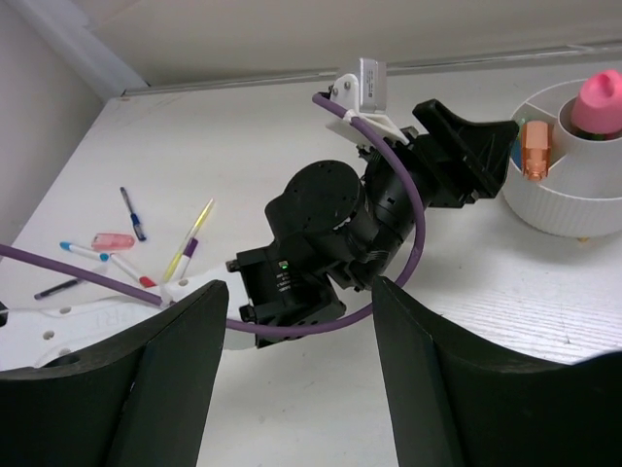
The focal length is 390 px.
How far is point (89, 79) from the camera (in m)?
0.928
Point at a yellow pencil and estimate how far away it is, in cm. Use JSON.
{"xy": [201, 218], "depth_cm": 60.1}
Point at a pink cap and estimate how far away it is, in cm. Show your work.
Pixel: (597, 111)
Endpoints: (596, 74), (596, 133)
Apparent size = 133 - 74 = 59 px
True size ≈ 4.8 cm
Distance from the camera = focal length * true size / apparent size = 390 * 4.8 / 59 = 31.7 cm
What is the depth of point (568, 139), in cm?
34.3
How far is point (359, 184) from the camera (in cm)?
25.2
